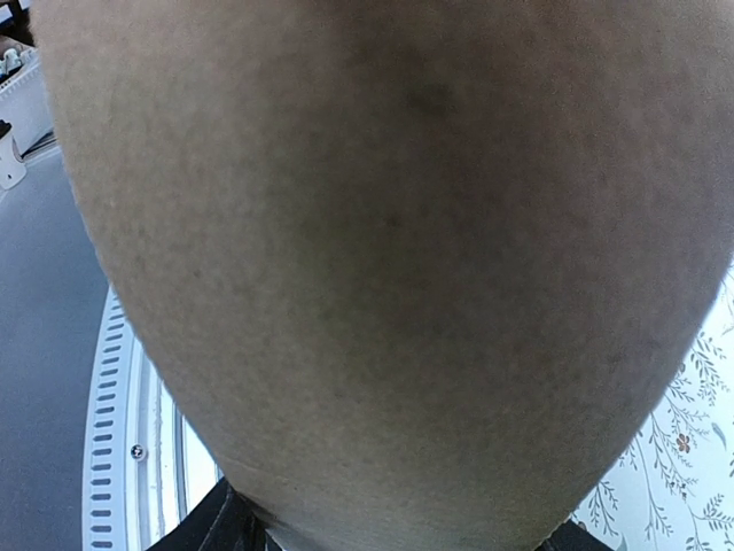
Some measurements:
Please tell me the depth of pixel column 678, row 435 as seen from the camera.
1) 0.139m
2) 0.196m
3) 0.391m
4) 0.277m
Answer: 2
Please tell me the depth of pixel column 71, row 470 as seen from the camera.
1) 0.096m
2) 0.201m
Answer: 2
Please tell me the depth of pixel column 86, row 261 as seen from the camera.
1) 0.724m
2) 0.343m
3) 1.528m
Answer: 2
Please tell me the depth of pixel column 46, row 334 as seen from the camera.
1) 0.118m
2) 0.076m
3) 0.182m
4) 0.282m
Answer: 4
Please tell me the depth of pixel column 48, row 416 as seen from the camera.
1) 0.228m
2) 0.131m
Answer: 1
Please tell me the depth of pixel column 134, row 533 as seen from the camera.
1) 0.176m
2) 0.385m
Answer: 1
